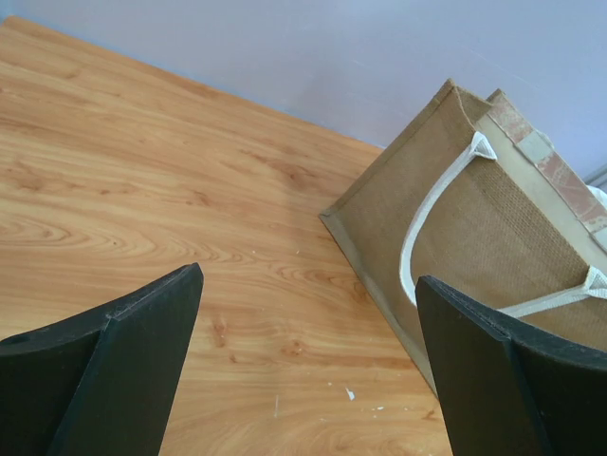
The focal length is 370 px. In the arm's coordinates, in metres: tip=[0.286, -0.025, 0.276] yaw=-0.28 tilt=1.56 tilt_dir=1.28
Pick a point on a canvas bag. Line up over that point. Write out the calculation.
Canvas bag: at (470, 201)
Spot straight below the gripper: (182, 417)
Offset right in the picture ≈ 0.202 m
Offset up in the picture ≈ 0.179 m
Picture right, in the arm's axes = (cos(yaw), sin(yaw)) = (cos(-0.28), sin(-0.28)) = (0.961, -0.276)
Picture up, in the arm's axes = (-sin(yaw), cos(yaw)) = (0.276, 0.961)
Move = offset right · picture right + offset up · picture up = 0.202 · (0.961, -0.276) + 0.179 · (0.276, 0.961) = (0.244, 0.116) m
Goal = tip + move = (0.286, -0.025) + (0.244, 0.116) = (0.530, 0.091) m
Distance to move = √(0.244² + 0.116²) = 0.270 m
Lined up before the move (within 0.02 m)? 0.270 ≥ 0.02, so no
